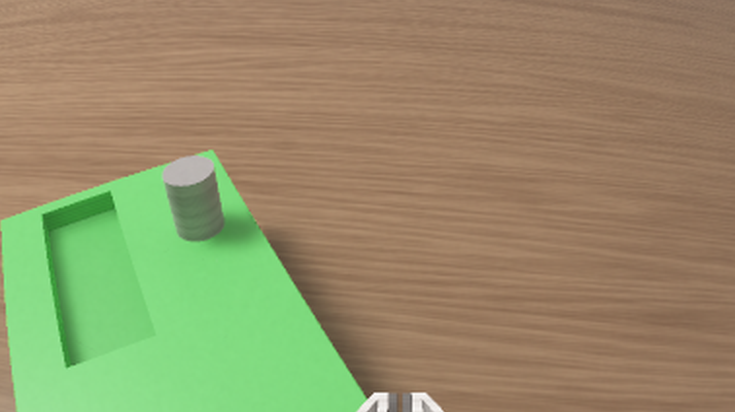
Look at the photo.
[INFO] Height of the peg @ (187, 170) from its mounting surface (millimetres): 26
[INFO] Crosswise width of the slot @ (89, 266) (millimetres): 33
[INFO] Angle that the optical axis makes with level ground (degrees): 37
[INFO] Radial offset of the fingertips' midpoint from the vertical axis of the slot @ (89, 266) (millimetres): 145
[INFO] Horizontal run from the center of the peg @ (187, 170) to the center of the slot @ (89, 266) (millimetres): 47
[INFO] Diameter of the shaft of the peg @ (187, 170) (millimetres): 20
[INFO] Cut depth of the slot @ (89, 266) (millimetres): 10
